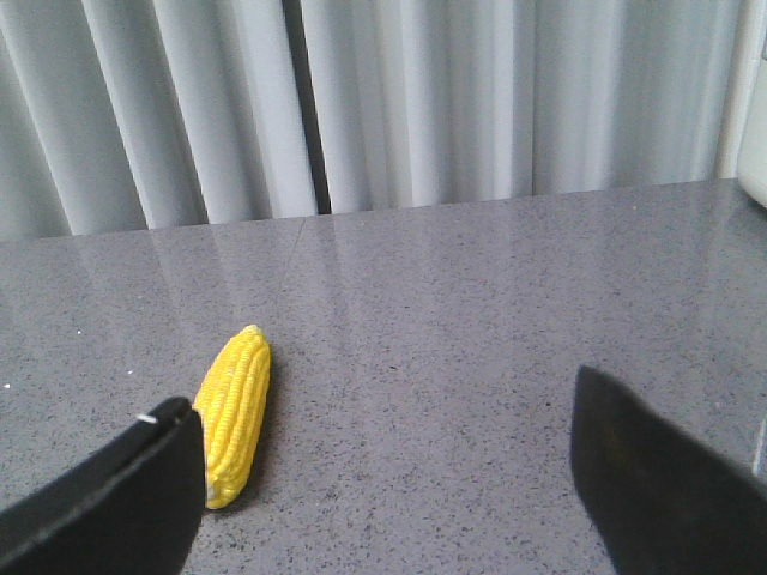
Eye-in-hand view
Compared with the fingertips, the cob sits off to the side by 0.105m to the left.
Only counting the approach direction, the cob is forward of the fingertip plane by 0.243m.
